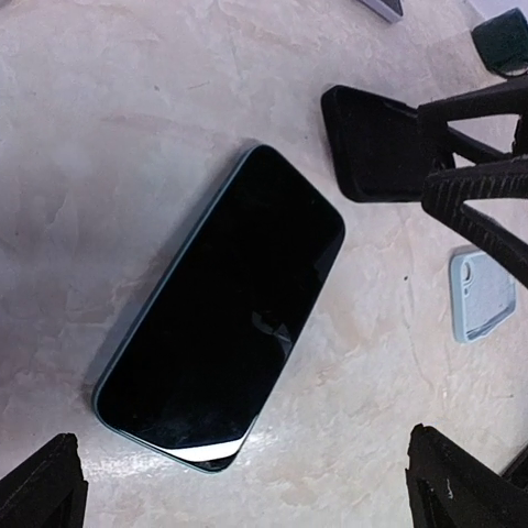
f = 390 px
Operator question: is the phone at pixel 188,380 to the gripper's left in this view? True or false? True
How far must you still advance to be level with the phone at pixel 188,380? Give it in m. Just the number. 0.055
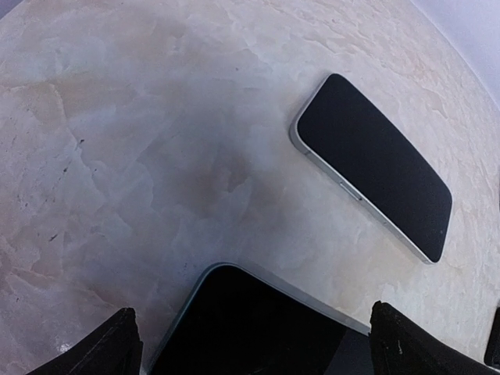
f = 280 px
Operator question: is the phone at pixel 341,130 to the gripper's left in this view? True or false? False
How far must you still advance to be level with the phone at pixel 341,130? Give it in m. Just the number. 0.095
